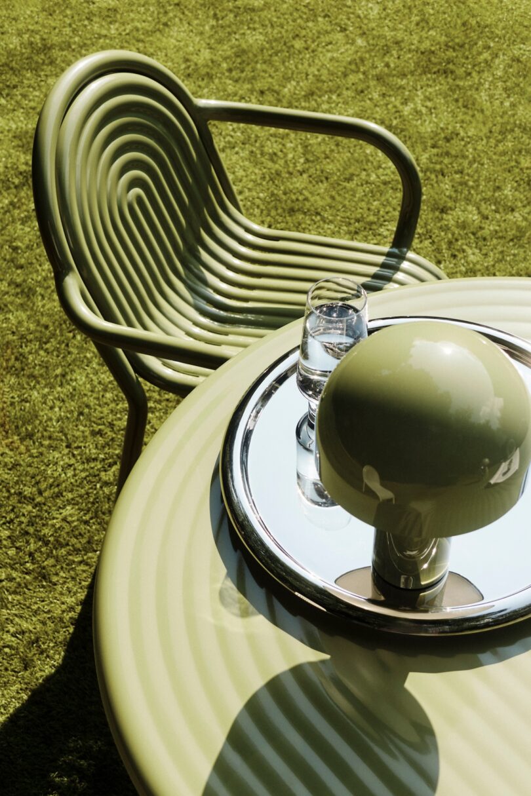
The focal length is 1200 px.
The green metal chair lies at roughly 1.92 m from the camera.
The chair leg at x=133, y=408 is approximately 0.03 m in width.
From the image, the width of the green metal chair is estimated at 0.62 m.
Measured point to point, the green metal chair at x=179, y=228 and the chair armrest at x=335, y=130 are 0.30 m apart.
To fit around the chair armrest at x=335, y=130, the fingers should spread 0.03 m.
